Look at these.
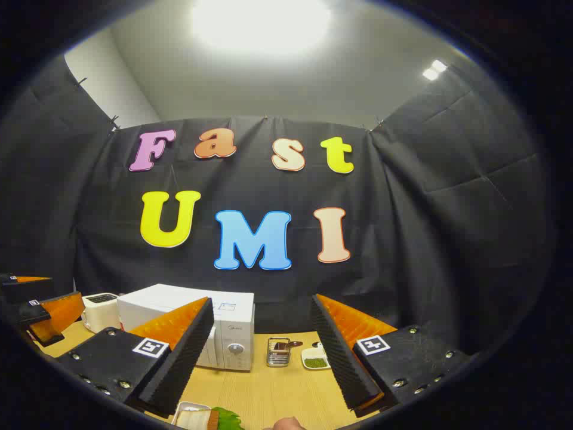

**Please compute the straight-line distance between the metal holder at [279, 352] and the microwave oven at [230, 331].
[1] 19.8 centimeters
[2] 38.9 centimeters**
1

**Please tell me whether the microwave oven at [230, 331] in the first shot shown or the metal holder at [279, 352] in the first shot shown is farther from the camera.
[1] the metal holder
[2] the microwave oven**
1

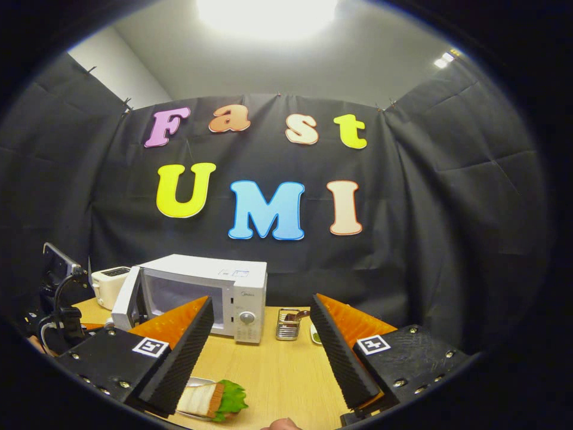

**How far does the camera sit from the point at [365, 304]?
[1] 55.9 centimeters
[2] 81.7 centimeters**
2

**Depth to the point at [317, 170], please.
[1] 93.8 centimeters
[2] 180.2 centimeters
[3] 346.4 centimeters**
1

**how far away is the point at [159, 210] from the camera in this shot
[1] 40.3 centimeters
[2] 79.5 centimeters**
2

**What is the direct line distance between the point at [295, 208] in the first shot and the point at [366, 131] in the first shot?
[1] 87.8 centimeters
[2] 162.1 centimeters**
1

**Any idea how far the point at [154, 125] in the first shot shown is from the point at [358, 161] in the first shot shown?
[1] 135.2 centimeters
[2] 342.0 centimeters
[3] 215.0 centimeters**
1

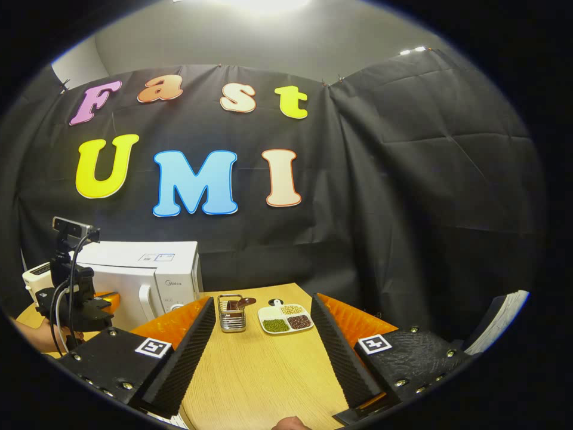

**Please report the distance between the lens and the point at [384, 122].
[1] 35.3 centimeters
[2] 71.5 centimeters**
2

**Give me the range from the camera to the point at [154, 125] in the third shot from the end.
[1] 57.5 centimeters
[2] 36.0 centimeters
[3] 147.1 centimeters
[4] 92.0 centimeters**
4

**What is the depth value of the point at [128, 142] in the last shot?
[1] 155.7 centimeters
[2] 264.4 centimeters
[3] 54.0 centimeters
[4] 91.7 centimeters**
3

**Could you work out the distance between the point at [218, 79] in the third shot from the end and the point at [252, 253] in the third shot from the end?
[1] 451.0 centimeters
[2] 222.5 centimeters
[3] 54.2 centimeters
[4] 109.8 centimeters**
2

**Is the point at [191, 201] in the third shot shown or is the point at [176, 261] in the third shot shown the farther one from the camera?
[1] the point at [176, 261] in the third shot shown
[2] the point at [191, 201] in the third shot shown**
2

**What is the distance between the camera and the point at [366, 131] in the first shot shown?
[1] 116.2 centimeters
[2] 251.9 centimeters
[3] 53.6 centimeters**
1

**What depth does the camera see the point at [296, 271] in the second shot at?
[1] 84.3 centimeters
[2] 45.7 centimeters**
1

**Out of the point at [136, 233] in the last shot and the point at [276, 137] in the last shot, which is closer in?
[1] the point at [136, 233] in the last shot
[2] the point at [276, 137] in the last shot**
1

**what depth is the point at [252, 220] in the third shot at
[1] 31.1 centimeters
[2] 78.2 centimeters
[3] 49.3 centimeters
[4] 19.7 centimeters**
2

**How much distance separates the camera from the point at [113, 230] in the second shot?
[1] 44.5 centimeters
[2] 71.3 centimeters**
2

